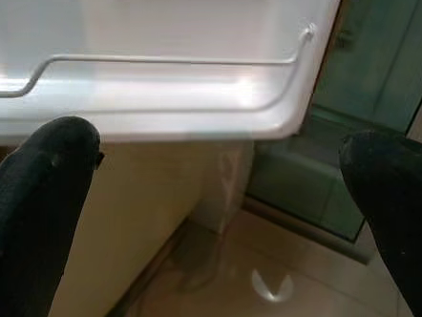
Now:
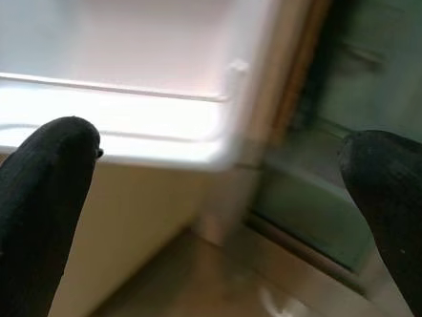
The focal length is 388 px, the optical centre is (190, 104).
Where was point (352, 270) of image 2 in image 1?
[349, 239]
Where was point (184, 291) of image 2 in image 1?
[192, 279]
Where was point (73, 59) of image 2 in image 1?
[128, 34]
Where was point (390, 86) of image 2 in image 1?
[374, 60]
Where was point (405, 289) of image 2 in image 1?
on the gripper
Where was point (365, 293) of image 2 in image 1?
[362, 260]
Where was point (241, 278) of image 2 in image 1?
[245, 260]
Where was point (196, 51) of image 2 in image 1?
[251, 19]
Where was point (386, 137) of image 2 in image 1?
on the gripper
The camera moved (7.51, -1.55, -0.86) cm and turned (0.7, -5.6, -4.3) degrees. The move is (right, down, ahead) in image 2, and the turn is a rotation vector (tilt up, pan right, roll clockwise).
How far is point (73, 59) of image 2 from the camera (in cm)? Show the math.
Match in image 1: (128, 34)
Lens distortion: small
Without the rotation = (128, 34) rotated by (-0.7, 5.6, 4.3) degrees = (172, 37)
Shift in x = 172 - 73 = 99 px
Pixels from centre = 172 - 190 = -18 px
Depth = (focal length × move right - pixels from centre × move ahead) / shift = (388 × 7.51 - (-18) × (-0.86)) / 99 = (2913.88 - 15.48) / 99 = 2898.4 / 99 = 29.3 cm
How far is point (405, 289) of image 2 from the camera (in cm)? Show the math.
Match in image 1: it moves with the camera, so can't triangulate
Depth ≈ 7.9 cm
